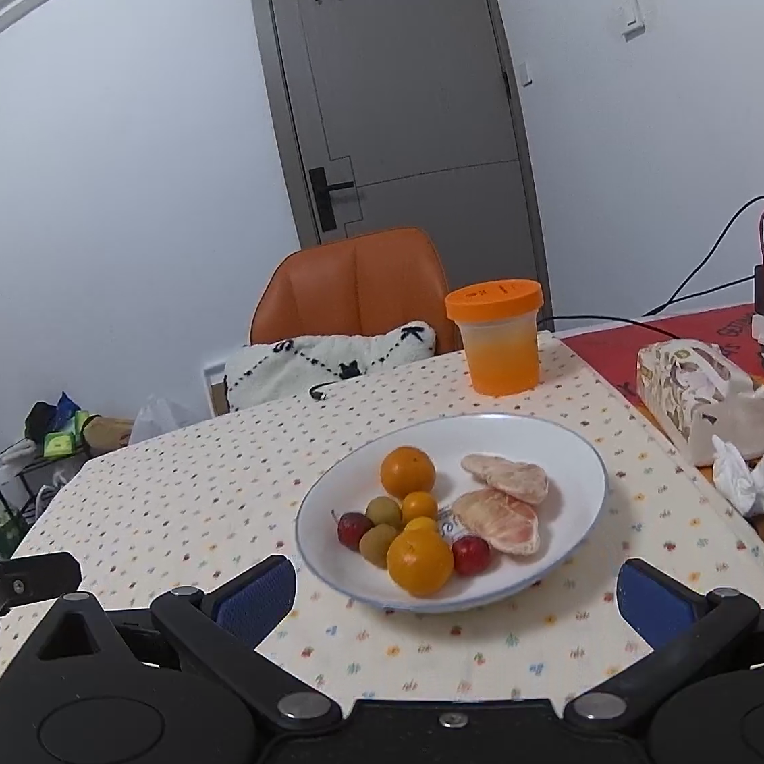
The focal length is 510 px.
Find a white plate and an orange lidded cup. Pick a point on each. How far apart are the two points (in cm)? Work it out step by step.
White plate: at (568, 445), depth ≈ 35.1 cm
Orange lidded cup: at (501, 339), depth ≈ 49.7 cm
Difference across the image ≈ 10.9 cm
Depth difference = 49.7 − 35.1 = 14.6 cm
Total distance = √(difference across the image² + depth difference²) = √(10.9² + 14.6²) = 18.2 cm
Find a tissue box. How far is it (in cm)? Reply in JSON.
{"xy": [703, 399], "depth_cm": 33.4}
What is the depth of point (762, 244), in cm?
46.7
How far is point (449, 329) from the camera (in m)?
0.94
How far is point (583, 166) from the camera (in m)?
1.30
